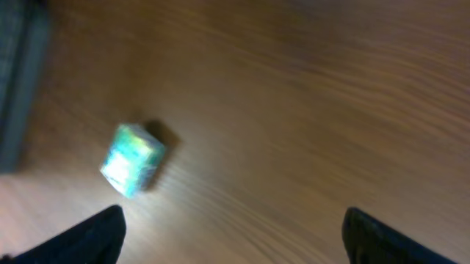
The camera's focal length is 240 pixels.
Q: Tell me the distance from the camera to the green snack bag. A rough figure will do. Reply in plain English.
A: Looks like 11 inches.
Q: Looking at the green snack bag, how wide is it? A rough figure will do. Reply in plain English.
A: Something like 2 inches.
